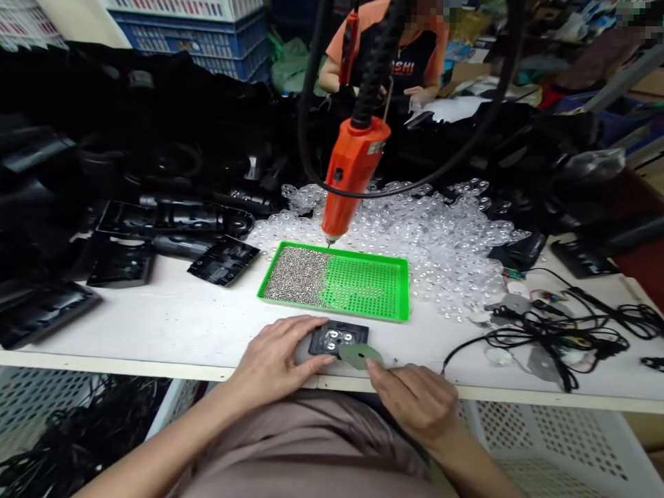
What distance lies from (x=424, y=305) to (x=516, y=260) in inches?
9.18

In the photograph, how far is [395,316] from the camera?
37.9 centimetres

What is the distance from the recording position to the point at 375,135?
14.2 cm

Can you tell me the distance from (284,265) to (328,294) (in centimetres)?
10.5

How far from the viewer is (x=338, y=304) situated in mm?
378

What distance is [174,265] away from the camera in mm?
401

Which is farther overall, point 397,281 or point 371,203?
point 371,203

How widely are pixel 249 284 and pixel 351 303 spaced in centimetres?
19.0

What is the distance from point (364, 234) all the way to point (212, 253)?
300mm

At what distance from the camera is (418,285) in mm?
424

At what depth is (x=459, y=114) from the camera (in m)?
0.74

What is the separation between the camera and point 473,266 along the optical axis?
1.461ft

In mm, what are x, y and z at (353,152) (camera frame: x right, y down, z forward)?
(14, -84, 147)

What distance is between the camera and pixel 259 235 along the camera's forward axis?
17.52 inches

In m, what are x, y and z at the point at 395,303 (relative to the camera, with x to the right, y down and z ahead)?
(0.112, 0.129, 0.392)

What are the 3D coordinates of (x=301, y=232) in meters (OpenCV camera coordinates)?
(-0.066, -0.046, 0.474)

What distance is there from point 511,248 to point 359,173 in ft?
1.51

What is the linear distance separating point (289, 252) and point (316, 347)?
0.707ft

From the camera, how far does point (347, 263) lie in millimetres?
429

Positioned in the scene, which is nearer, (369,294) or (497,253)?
(369,294)
